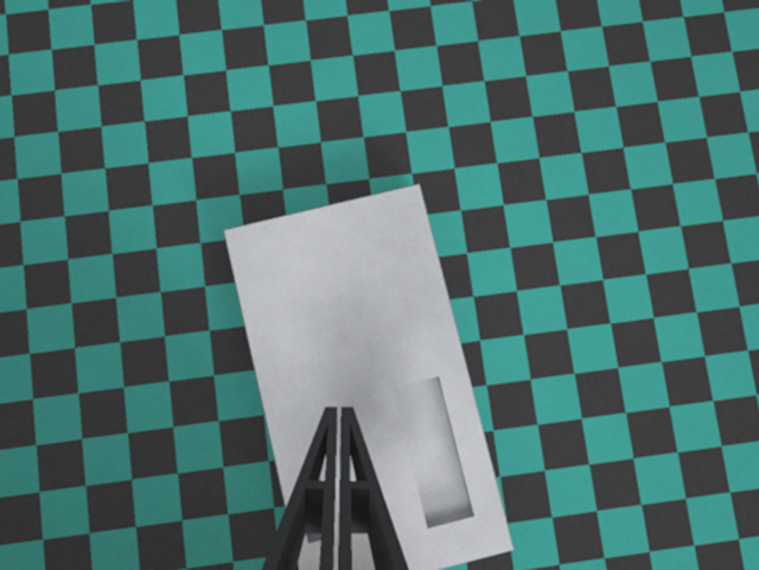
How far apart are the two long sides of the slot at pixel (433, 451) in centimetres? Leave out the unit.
2

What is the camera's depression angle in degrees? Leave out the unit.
85

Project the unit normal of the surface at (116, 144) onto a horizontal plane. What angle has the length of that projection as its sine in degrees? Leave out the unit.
0

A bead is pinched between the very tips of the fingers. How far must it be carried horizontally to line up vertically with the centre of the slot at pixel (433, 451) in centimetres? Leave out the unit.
5

